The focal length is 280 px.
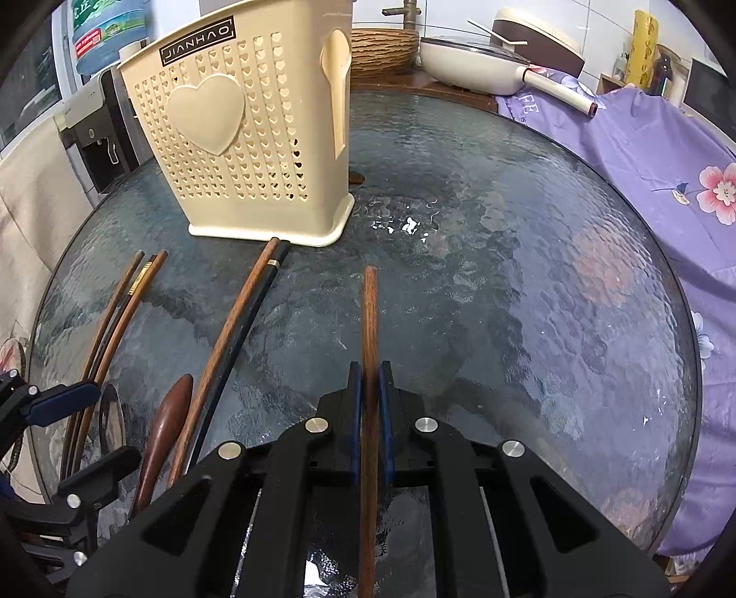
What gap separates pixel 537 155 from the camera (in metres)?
0.300

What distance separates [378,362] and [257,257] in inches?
4.28

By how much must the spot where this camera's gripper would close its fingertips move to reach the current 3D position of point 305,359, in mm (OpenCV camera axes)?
(-32, -5, 8)

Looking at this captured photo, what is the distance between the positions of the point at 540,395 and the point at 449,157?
25.1 centimetres

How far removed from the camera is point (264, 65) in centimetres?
8.9

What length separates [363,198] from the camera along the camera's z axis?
219mm

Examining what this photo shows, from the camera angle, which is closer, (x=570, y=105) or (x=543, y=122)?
(x=570, y=105)

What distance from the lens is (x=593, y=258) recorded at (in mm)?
183

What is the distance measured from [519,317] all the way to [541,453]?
8.0cm

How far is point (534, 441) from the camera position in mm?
108

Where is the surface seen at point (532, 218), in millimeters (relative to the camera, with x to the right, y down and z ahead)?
(143, -68, 209)

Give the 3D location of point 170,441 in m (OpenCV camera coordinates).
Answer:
(-0.095, 0.070, 0.098)

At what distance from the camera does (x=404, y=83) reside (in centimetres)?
52.1

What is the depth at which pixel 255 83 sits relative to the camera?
96mm

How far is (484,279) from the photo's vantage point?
0.168 meters

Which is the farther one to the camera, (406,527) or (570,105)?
(570,105)

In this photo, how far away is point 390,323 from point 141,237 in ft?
0.817

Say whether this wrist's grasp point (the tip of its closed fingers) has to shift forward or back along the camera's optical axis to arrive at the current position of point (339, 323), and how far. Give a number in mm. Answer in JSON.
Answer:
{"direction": "forward", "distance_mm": 21}

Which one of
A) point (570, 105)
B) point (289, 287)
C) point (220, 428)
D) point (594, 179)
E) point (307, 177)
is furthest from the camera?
point (570, 105)

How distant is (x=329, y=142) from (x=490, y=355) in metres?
0.141

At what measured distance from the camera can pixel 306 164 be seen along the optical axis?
0.136 m

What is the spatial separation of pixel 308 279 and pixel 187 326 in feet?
0.270

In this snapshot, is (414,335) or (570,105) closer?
(414,335)

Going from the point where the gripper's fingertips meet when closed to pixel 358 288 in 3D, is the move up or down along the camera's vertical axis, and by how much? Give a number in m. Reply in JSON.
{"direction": "up", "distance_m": 0.041}

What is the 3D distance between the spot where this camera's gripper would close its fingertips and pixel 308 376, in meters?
0.030

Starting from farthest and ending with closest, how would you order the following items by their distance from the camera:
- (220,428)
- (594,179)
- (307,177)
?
1. (594,179)
2. (307,177)
3. (220,428)

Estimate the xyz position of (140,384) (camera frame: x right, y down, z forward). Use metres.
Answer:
(-0.135, 0.052, 0.122)
